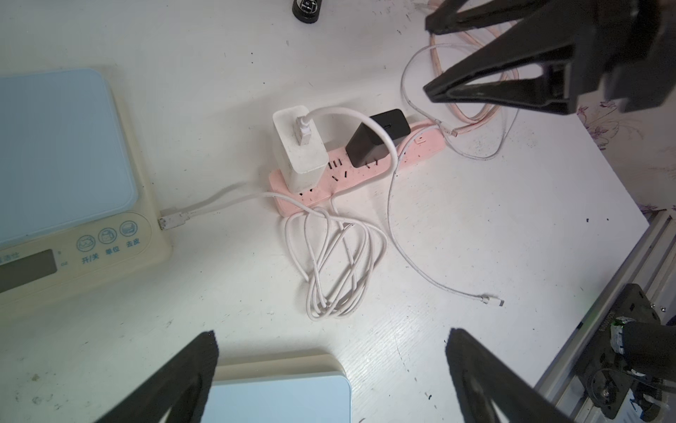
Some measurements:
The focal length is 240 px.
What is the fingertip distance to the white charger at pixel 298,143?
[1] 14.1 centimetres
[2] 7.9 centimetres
[1]
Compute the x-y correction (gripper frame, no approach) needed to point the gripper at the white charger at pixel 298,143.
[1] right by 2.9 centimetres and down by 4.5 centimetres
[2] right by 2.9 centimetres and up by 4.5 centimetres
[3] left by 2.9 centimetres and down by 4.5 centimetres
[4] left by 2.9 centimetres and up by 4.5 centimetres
[4]
